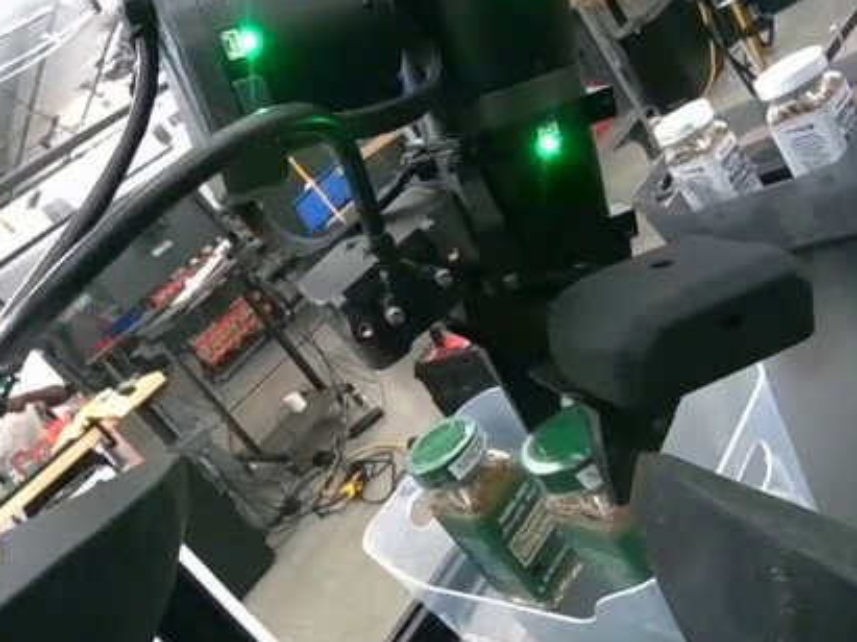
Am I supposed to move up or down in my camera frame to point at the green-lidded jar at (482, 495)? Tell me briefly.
Down, in the image.

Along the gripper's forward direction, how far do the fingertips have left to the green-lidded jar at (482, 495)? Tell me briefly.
Roughly 0.201 m.

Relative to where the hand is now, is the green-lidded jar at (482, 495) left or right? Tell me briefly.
The green-lidded jar at (482, 495)? right.

